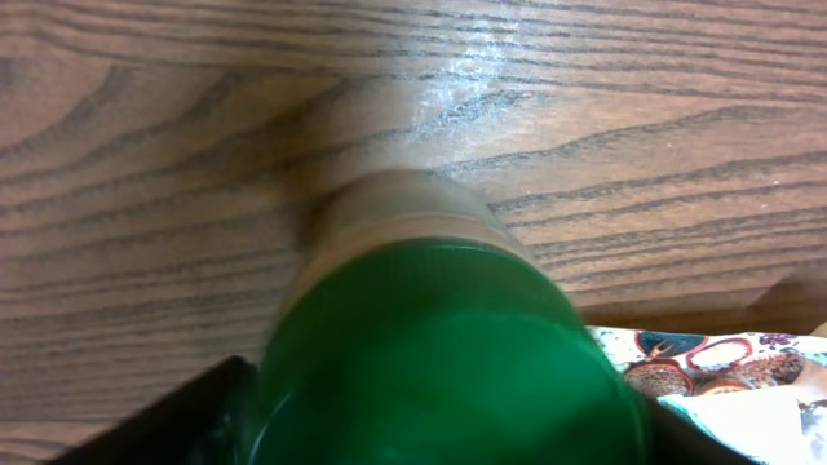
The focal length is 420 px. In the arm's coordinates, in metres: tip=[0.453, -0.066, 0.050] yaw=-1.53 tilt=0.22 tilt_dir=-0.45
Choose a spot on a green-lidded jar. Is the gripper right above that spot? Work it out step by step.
Green-lidded jar: at (434, 363)
Spot straight below the gripper: (396, 289)
Error right in the image ≈ 0.000 m
Error up in the image ≈ 0.024 m, after correcting for the viewing angle (in raw pixels, the point is below the landing spot)
Image right, in the arm's axes = (cos(yaw), sin(yaw)) = (cos(-1.53), sin(-1.53)) = (0.041, -0.999)
Image up, in the arm's axes = (-sin(yaw), cos(yaw)) = (0.999, 0.041)
Move = error right × image right + error up × image up = 0.000 × (0.041, -0.999) + 0.024 × (0.999, 0.041) = (0.024, 0.001) m
New position = tip + move = (0.453, -0.066) + (0.024, 0.001) = (0.477, -0.065) m
Distance to move = √(0.024² + 0.001²) = 0.024 m
Lined up (within 0.02 m)? 0.024 ≥ 0.02, so no
